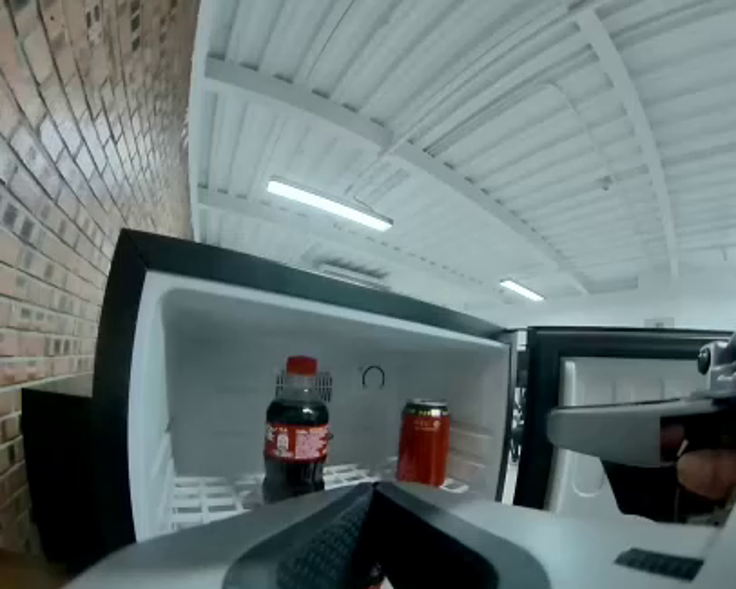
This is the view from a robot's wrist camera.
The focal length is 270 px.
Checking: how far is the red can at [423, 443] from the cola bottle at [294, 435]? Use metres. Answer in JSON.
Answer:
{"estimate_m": 0.169}
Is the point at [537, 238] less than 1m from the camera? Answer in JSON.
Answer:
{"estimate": false}
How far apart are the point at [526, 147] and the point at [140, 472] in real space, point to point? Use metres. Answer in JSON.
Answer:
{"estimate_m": 2.380}
